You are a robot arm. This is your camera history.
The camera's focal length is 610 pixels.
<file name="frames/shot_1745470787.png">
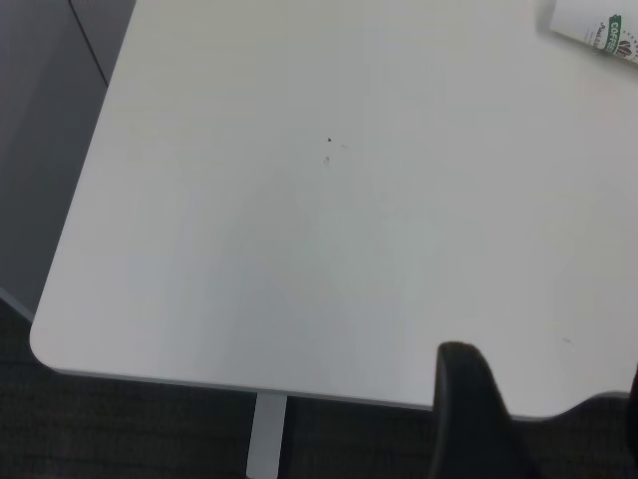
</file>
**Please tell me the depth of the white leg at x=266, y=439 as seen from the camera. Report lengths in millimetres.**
1158 millimetres

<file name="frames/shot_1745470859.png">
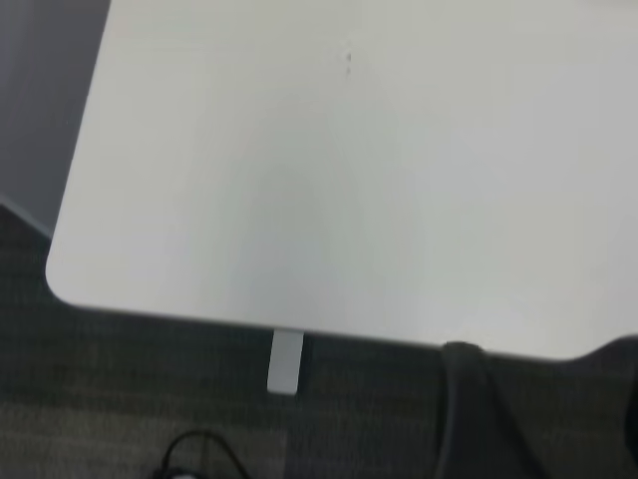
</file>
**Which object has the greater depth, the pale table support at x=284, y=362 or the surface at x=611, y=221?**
the pale table support at x=284, y=362

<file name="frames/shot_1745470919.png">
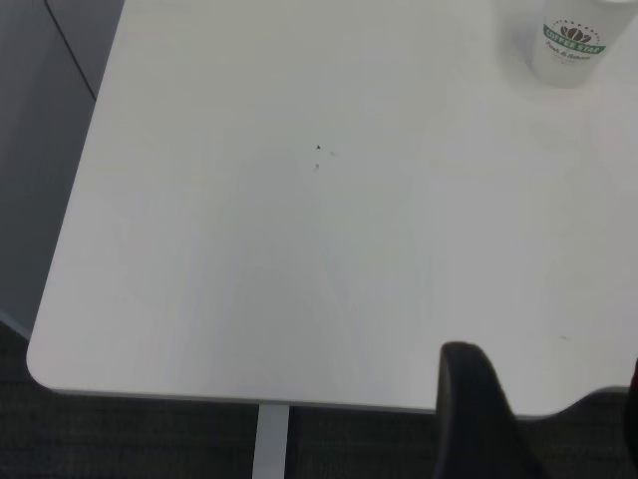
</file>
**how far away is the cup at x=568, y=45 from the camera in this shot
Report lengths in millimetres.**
535 millimetres

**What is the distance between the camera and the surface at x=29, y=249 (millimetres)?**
1001 millimetres

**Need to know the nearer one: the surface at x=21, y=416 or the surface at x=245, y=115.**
the surface at x=245, y=115

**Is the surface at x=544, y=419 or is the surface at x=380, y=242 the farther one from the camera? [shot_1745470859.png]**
the surface at x=544, y=419

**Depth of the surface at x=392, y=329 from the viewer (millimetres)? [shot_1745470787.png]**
488 millimetres

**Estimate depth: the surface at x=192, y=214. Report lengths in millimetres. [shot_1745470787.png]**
533 millimetres

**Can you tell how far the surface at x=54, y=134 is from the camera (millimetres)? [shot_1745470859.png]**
994 millimetres

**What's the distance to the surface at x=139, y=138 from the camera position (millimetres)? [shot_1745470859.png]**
513 millimetres

